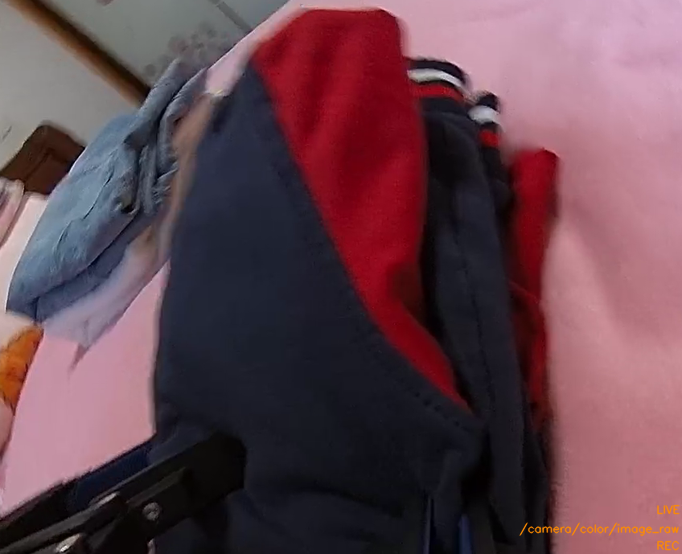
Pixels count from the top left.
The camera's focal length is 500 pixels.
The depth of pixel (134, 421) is 30.1 cm.
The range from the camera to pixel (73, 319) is 52.1 cm.
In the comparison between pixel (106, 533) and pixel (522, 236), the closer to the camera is pixel (106, 533).
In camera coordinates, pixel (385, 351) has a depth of 10.6 cm.
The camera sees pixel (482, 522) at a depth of 8.7 cm.
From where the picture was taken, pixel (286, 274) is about 12.7 cm away.
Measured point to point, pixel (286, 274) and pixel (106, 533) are 8.1 cm apart.
